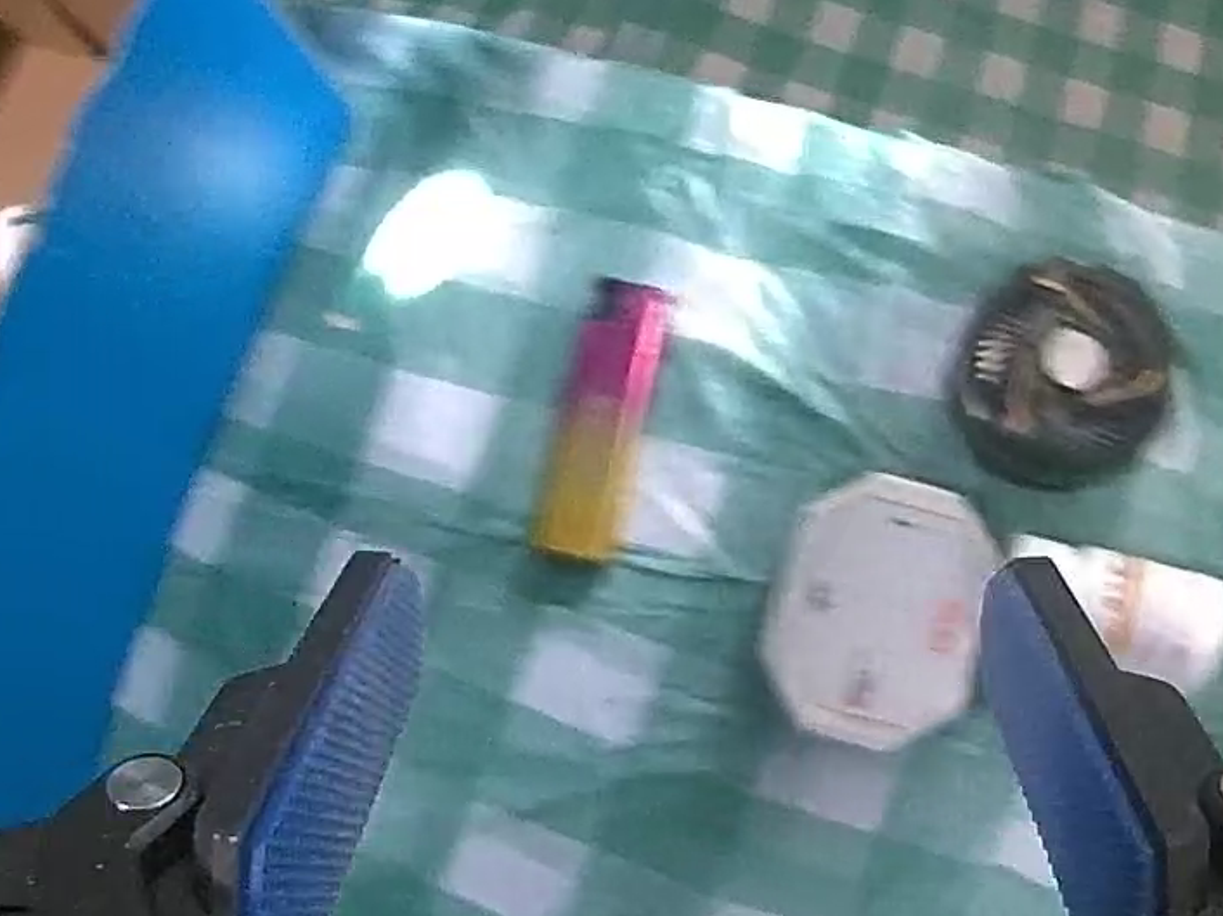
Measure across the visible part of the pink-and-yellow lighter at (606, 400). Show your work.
True size ≈ 7.8 cm
Endpoints: (570, 563), (633, 284)
Apparent size = sqrt((633 - 570)^2 + (563 - 284)^2) = 286 px
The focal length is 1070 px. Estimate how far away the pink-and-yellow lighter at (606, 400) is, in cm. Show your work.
Depth = focal length * true size / apparent size = 1070 * 7.8 / 286 = 29.2 cm
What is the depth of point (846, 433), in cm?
28.7
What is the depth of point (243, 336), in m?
0.31
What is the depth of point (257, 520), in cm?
29.8
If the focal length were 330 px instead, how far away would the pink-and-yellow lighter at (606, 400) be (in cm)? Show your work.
Depth = focal length * true size / apparent size = 330 * 7.8 / 286 = 9.0 cm
